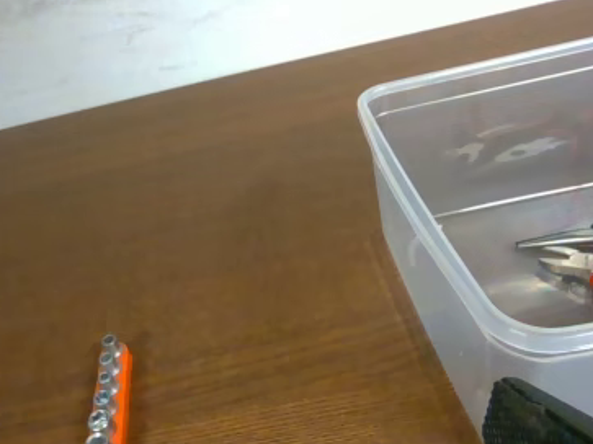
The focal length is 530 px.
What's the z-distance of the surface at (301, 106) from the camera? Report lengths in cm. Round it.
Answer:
51
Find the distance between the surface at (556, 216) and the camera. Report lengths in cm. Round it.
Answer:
35
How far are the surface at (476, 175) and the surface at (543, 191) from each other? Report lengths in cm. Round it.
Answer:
5
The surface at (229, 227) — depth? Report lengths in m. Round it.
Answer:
0.38
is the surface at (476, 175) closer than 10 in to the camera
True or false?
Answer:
false
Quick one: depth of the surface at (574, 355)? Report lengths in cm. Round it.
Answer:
17
